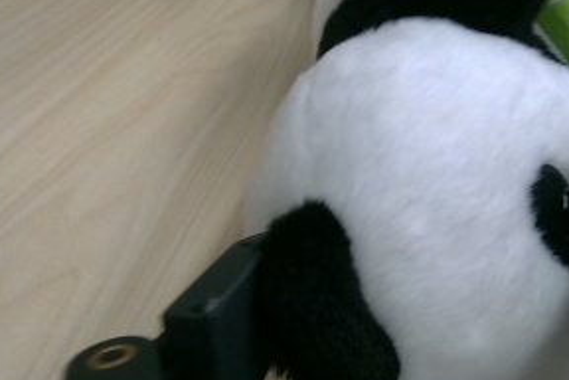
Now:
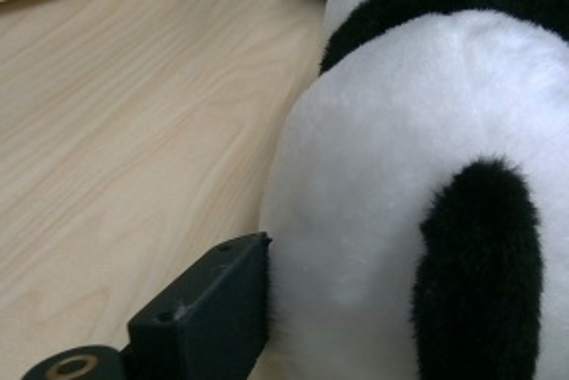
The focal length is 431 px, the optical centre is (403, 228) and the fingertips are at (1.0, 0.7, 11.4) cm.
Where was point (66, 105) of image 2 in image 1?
[31, 71]
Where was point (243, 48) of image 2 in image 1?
[226, 13]
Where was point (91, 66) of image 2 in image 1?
[59, 29]
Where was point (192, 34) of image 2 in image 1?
out of view
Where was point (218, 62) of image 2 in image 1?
[198, 28]
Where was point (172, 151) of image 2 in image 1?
[148, 123]
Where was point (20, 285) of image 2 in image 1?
out of view
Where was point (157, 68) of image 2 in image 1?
[131, 33]
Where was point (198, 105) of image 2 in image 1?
[176, 75]
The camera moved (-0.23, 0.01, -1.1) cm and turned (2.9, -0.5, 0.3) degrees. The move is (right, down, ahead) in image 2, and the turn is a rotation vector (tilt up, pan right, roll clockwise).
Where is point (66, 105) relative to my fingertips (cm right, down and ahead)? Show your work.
In image 1: (31, 71)
Lens distortion: small
Without the rotation = (31, 71) rotated by (-2.9, 0.5, -0.3) degrees = (43, 98)
Parallax in x = 43 − 66 = -23 px
Pixels from centre = 43 − 403 = -360 px
Depth = (focal length × move right − pixels from centre × move ahead) / parallax = (431 × (-0.23) − (-360) × (-1.1)) / (-23) = (-99.13 − 396) / (-23) = -495.13 / (-23) = 21.5 cm
Right of the camera ≈ -17.0 cm
Down from the camera ≈ -6.2 cm
Offset = (right, down, depth) − fingertips = (-17.0, -6.2, 21.5) − (1.0, 0.7, 11.4) = (-18.0, -6.9, 10.1) cm
Would closing now pinch that exact spot? no
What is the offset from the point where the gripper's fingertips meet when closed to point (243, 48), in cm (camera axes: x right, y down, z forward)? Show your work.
In image 1: (226, 13)
Lens distortion: small
Without the rotation = (226, 13) rotated by (-2.9, 0.5, -0.3) degrees = (233, 41)
Parallax in x = 233 − 243 = -10 px
Pixels from centre = 233 − 403 = -170 px
Depth = (focal length × move right − pixels from centre × move ahead) / parallax = (431 × (-0.23) − (-170) × (-1.1)) / (-10) = (-99.13 − 187) / (-10) = -286.13 / (-10) = 28.6 cm
Right of the camera = (x − centre x) × depth / focal length = (243 − 403) × 28.6 / 431 = -10.6 cm
Down from the camera = (y − centre y) × depth / focal length = (48 − 228) × 28.6 / 431 = -11.9 cm
Offset = (right, down, depth) − fingertips = (-10.6, -11.9, 28.6) − (1.0, 0.7, 11.4) = (-11.6, -12.6, 17.2) cm
Would closing now pinch that exact spot? no
